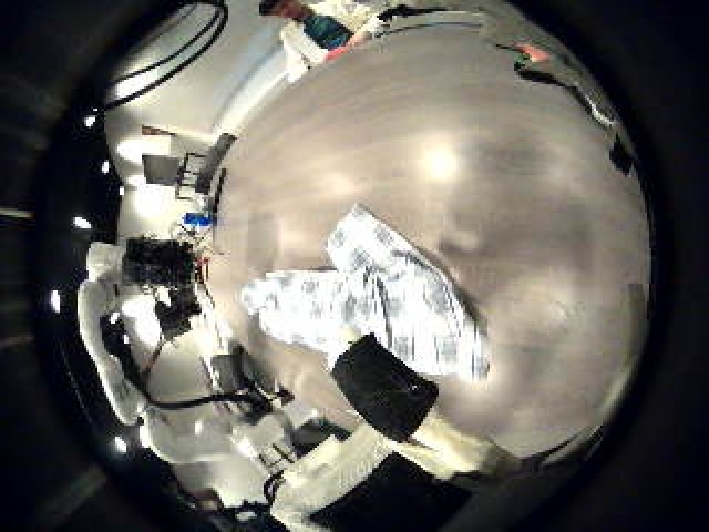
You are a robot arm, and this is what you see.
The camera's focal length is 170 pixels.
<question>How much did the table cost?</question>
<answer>The photo can't tell us the price of the table.</answer>
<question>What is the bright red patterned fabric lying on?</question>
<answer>The fabric isn't bright red; it's mostly white and grey.</answer>
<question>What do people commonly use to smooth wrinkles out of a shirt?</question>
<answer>An iron</answer>
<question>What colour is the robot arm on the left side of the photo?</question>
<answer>White</answer>
<question>How much distance separates the camera from the spot at 486,366?</question>
<answer>approximately 5.5 inches</answer>
<question>Give me the depth of the spot located at 388,300.</question>
<answer>approximately 8.8 inches</answer>
